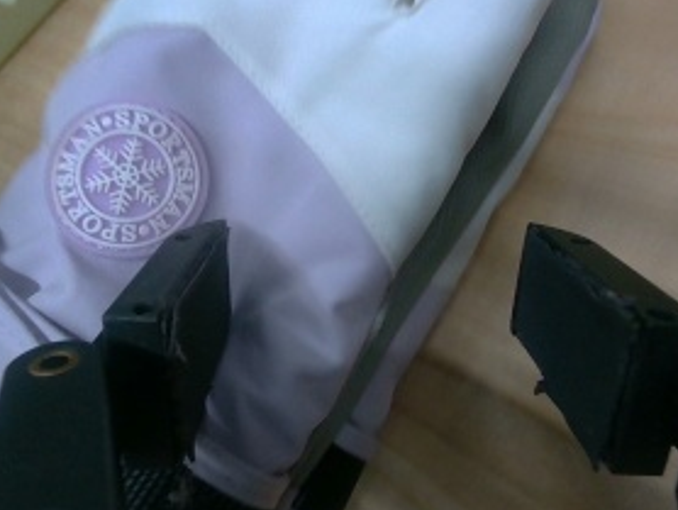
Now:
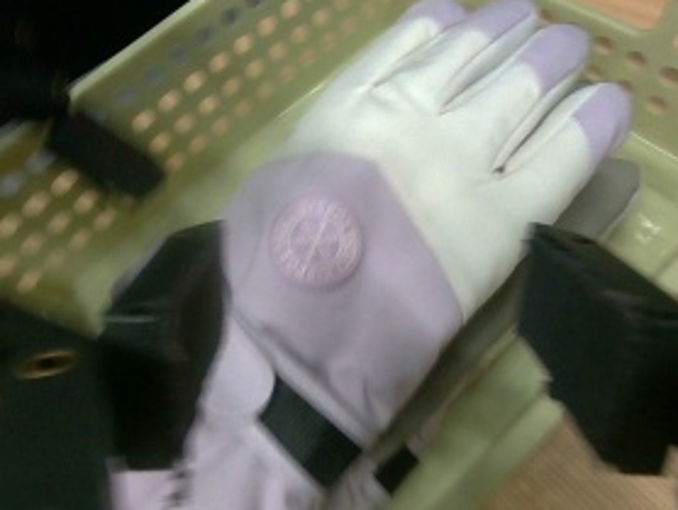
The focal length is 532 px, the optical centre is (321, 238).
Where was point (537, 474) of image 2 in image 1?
[17, 72]
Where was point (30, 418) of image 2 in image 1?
on the gripper
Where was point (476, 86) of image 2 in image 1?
out of view
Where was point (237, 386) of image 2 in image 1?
out of view
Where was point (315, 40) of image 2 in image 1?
out of view
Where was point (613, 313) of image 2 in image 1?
on the gripper
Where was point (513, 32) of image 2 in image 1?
out of view
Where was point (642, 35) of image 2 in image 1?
out of view
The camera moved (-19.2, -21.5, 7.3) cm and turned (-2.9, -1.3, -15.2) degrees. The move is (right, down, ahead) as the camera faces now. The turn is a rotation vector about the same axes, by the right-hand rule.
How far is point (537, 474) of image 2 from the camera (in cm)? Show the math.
Same point in image 1: (17, 72)
Lens distortion: small
With the camera's turn undone = (17, 72) rotated by (2.9, 1.3, 15.2) degrees = (84, -29)
Parallax in y = -29 - 474 = -503 px
Pixels from centre = -29 - 238 = -267 px
Depth = (focal length * move down - pixels from centre * move ahead) / parallax = (532 * (-21.5) - (-267) * 7.3) / (-503) = (-11438 - (-1949.1)) / (-503) = -9488.9 / (-503) = 18.9 cm
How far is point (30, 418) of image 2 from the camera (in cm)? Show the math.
Same point in image 1: it moves with the camera, so can't triangulate
Estimated depth: about 5.5 cm
